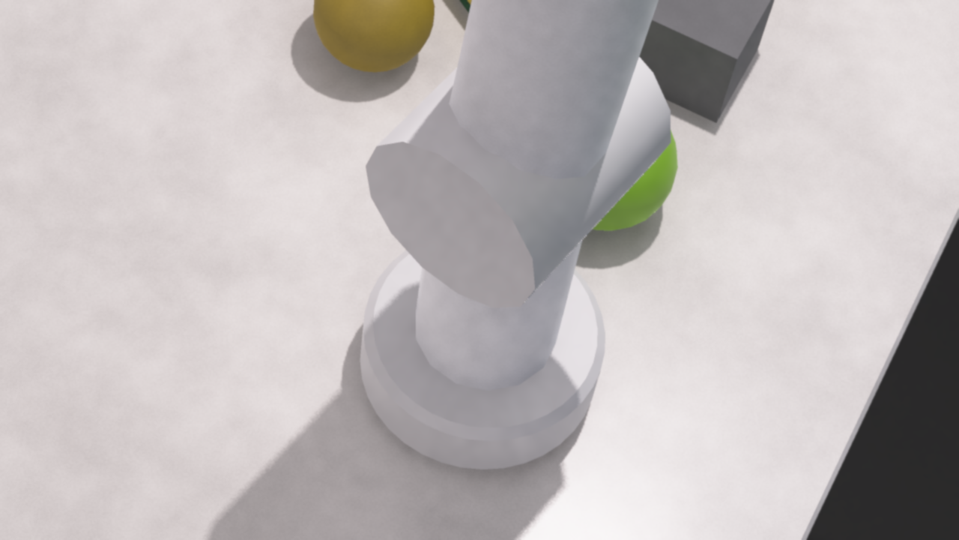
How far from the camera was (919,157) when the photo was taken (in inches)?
41.40

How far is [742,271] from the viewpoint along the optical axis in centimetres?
100.8

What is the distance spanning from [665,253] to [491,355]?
0.470 ft

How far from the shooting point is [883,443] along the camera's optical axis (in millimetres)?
1980

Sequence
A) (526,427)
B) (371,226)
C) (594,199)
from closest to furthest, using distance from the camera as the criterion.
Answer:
(594,199) → (526,427) → (371,226)

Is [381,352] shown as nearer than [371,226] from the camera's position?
Yes

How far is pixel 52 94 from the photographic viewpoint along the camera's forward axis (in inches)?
40.26

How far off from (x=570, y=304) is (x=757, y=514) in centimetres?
12.1

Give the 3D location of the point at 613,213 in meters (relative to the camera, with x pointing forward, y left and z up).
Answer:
(0.977, -0.059, 0.025)

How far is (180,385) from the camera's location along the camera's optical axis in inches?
37.44

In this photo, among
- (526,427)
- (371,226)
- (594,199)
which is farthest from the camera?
(371,226)

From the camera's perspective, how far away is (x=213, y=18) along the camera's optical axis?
41.50 inches

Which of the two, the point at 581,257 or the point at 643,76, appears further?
the point at 581,257

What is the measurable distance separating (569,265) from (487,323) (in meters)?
0.043

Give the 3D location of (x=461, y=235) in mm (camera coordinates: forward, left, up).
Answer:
(807, 6, 12)

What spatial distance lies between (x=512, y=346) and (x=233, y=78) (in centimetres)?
22.7

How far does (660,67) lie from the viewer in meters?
1.038

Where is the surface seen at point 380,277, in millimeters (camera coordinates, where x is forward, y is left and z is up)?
(951, 42, -3)

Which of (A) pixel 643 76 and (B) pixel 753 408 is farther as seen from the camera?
(B) pixel 753 408

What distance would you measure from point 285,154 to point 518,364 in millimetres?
177

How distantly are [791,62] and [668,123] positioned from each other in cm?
26.3

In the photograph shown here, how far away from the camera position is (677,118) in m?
1.050

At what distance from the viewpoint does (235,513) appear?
0.922m
